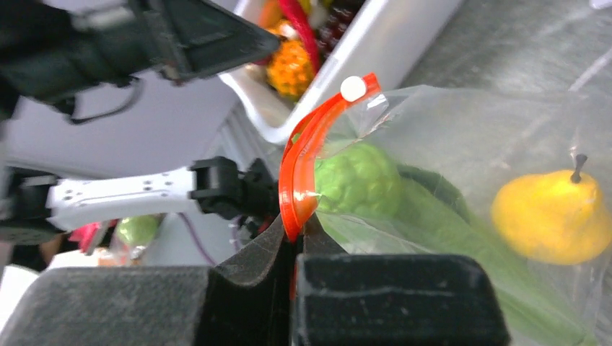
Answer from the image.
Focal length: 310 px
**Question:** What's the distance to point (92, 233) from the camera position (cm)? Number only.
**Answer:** 125.2

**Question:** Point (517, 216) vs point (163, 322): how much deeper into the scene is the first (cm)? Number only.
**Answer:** 24.7

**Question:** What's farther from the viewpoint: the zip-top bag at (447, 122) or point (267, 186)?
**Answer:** point (267, 186)

